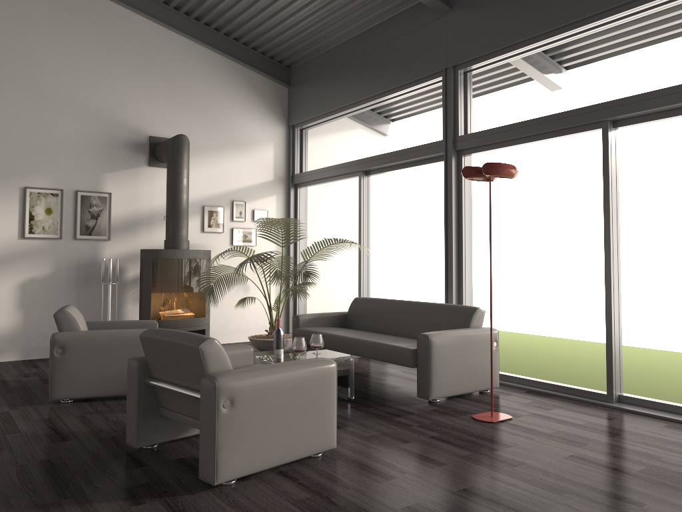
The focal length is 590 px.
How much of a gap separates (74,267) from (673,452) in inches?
243

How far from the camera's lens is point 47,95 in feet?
22.3

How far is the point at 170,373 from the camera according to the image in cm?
324

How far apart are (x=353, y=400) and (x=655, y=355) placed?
4330mm

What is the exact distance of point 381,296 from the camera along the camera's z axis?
9510mm

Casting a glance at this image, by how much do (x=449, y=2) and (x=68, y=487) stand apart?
5.34m

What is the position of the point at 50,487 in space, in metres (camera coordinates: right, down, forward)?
(-1.40, 1.23, 2.85)

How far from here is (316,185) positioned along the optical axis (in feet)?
26.9

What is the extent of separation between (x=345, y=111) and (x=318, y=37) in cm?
101

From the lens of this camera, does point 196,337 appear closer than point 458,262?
Yes

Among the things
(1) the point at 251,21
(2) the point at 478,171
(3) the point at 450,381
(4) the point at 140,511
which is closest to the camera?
(4) the point at 140,511

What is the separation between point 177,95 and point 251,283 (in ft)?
8.79

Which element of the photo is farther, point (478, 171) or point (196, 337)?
point (478, 171)

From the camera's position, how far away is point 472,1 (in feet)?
18.8

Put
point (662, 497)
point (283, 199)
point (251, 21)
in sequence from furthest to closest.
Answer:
point (283, 199)
point (251, 21)
point (662, 497)

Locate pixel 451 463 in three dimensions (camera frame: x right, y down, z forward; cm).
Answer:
(61, 126, 323)

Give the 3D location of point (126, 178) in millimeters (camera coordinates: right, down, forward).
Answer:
(-2637, -674, 7269)

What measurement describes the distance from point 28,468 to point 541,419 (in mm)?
3213

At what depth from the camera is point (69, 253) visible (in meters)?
6.86

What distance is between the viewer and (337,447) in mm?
3488

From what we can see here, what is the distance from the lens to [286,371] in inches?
123

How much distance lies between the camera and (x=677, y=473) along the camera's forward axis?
10.1ft

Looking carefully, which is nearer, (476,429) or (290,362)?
(290,362)
